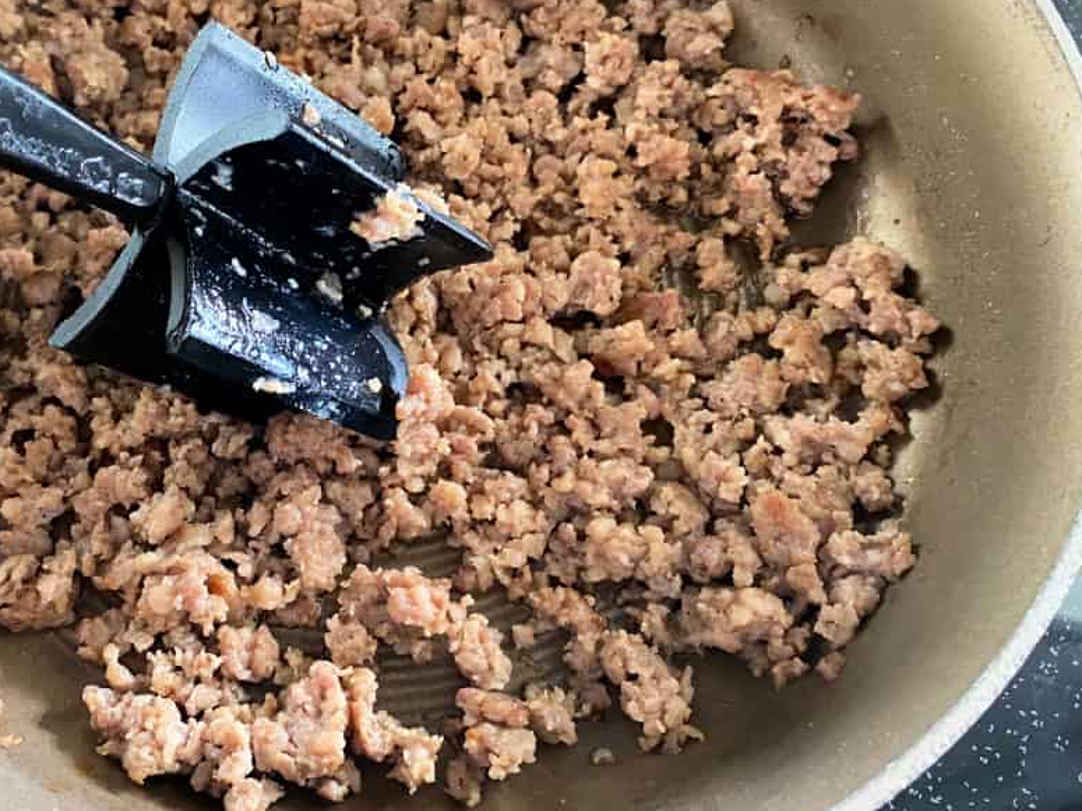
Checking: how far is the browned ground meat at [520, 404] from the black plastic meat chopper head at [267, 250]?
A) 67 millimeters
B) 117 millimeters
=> A
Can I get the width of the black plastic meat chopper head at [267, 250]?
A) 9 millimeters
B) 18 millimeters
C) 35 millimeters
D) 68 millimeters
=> D
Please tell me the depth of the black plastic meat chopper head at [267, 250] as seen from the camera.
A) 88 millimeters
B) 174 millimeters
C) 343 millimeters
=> C
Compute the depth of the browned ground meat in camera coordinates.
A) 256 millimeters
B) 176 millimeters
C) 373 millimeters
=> C
